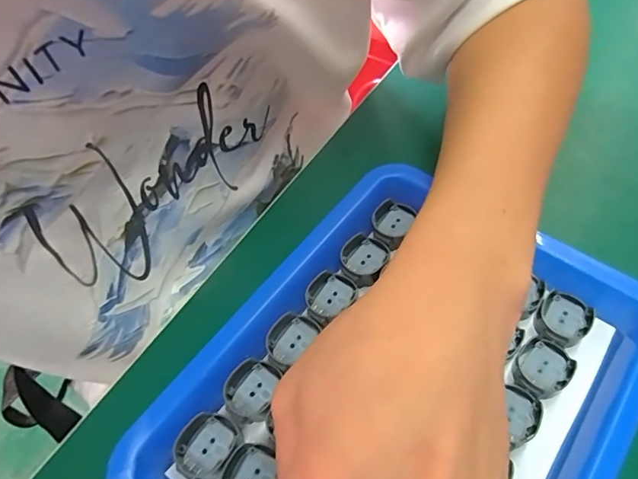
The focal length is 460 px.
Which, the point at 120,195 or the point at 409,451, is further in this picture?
the point at 120,195

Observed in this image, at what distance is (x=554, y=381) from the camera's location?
0.21m

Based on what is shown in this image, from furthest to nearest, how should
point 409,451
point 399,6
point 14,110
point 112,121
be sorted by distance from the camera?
1. point 399,6
2. point 112,121
3. point 14,110
4. point 409,451

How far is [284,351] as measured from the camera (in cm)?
23.3

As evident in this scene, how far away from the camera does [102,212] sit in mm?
248

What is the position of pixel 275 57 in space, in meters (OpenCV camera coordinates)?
(-0.022, -0.098, 0.258)

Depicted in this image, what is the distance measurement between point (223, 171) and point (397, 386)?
0.19 m

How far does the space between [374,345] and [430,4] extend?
213 millimetres

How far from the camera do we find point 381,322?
0.488ft

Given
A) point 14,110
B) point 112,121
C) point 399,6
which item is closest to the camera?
point 14,110

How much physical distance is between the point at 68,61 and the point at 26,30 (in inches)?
0.75

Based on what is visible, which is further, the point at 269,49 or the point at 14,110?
the point at 269,49

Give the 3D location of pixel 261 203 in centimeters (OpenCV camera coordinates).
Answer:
(-3.6, -2.3, 31.5)

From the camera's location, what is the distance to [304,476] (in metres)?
0.13

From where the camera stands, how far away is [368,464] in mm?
124

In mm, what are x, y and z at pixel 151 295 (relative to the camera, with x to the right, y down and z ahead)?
(-94, 33, 274)

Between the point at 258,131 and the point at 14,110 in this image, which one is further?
the point at 258,131

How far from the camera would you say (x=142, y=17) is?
19.8 cm

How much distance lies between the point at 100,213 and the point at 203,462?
133mm

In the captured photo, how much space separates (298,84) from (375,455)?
0.23 metres

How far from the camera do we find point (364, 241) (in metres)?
0.26

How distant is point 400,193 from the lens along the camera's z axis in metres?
0.27

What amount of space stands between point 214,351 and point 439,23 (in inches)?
8.78
